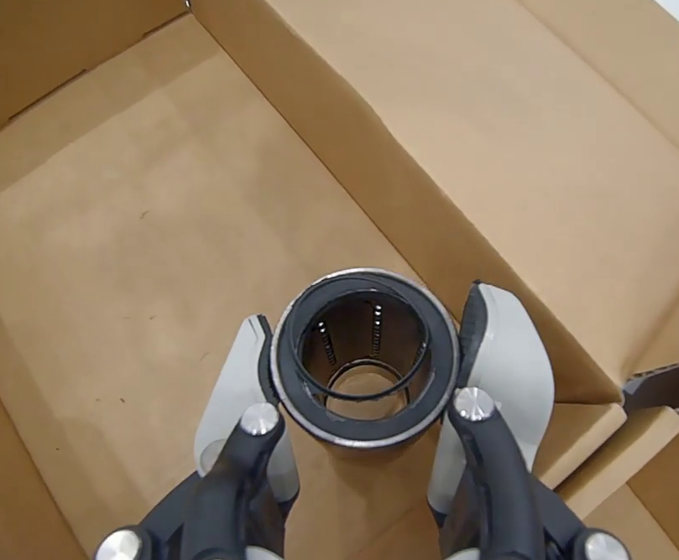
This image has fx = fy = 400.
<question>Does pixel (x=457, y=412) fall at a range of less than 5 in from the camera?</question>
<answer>Yes.</answer>
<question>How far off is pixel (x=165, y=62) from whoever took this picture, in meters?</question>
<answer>0.259 m from the camera.</answer>
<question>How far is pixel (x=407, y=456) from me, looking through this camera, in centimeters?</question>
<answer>Somewhere near 17.8 cm.</answer>
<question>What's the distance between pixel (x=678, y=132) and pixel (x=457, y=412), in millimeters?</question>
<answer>Roughly 274 mm.</answer>
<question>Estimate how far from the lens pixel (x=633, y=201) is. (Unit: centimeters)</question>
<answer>The depth is 17.6 cm.</answer>
